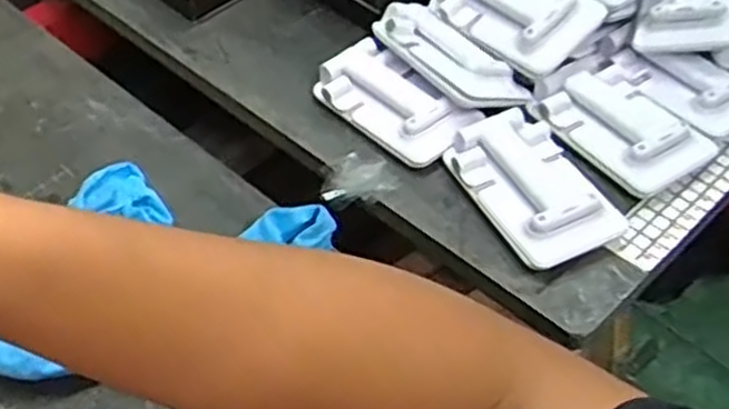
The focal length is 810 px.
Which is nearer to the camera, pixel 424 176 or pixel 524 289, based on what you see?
pixel 524 289

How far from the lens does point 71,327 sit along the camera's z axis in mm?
271

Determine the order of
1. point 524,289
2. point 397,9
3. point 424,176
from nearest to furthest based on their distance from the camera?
point 524,289 < point 424,176 < point 397,9

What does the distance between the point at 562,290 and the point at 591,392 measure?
128mm

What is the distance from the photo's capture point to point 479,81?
20.90 inches

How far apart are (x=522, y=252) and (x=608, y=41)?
186mm

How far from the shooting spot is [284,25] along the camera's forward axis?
0.631 meters

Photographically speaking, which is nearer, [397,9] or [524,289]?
[524,289]

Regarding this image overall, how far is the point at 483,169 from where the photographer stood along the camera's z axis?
0.505 m

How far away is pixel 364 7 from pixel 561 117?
16.5 centimetres

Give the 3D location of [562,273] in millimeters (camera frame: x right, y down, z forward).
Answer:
(111, 39, 465)

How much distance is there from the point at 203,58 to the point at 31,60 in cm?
13.7

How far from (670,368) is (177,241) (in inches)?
47.35

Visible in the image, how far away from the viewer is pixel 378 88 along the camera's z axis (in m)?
0.548

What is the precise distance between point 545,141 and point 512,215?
0.064m

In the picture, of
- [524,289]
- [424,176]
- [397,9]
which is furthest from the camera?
[397,9]

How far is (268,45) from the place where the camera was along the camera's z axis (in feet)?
2.024

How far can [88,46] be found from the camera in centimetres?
75.8

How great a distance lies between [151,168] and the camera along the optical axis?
53.4 centimetres

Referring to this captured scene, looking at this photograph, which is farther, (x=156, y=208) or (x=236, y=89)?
(x=236, y=89)

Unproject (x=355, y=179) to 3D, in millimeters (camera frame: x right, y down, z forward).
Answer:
(-6, -16, 521)

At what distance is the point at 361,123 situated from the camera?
0.542 m

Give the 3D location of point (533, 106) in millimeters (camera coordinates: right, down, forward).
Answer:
(110, -64, 541)
